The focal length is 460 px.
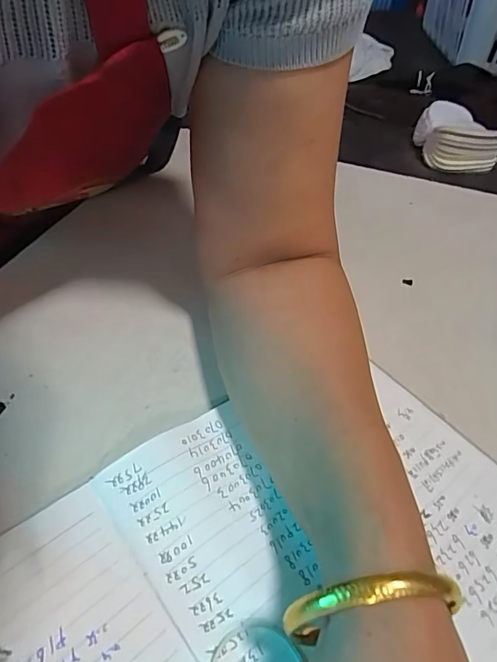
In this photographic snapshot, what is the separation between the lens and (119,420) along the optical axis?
27.6 centimetres

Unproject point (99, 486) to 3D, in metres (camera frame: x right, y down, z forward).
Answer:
(-0.075, 0.078, 0.236)

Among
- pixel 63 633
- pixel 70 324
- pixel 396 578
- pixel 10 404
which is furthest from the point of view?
pixel 70 324

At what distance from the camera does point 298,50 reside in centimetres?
20.0

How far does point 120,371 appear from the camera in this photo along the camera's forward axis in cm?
30.4

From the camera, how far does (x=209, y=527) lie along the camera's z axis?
0.739 ft

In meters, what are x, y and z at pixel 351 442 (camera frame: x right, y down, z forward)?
(0.044, 0.047, 0.197)

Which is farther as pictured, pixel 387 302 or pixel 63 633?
pixel 387 302

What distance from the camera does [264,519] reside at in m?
0.234

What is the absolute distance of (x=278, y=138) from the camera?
9.03 inches

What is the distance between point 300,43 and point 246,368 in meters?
0.156

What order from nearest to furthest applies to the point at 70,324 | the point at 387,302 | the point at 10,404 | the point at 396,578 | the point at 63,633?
the point at 396,578 → the point at 63,633 → the point at 10,404 → the point at 70,324 → the point at 387,302

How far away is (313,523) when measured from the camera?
0.190m

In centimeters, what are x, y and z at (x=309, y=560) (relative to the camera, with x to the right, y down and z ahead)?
(2.9, 10.9, 22.3)

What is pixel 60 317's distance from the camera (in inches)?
13.20

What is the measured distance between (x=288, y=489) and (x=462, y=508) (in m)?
0.102

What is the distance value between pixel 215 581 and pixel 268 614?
1.04 inches

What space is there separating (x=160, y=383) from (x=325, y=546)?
15.6 cm

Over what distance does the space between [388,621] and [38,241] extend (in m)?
0.370

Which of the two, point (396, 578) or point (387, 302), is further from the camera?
point (387, 302)

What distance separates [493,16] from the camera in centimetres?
77.2

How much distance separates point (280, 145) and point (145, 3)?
3.32 inches

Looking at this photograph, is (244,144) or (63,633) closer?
(63,633)
